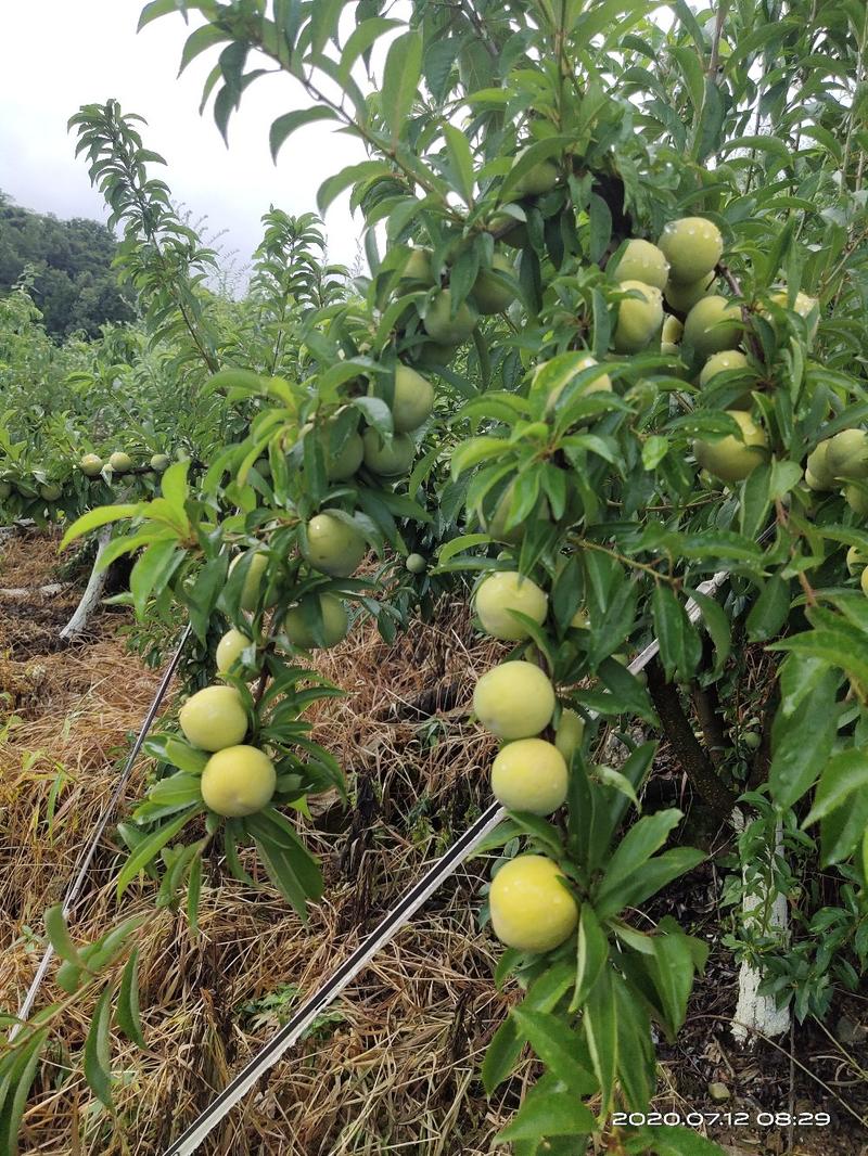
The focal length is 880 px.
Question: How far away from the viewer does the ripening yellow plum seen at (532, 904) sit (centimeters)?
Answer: 54.5 cm

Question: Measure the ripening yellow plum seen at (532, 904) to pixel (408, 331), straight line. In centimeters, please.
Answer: 41.0 cm

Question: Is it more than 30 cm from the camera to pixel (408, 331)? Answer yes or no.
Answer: yes

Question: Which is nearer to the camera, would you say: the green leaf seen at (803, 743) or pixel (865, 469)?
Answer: the green leaf seen at (803, 743)

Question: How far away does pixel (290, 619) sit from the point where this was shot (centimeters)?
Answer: 67.6 cm

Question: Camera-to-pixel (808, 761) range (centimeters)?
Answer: 51.8 cm

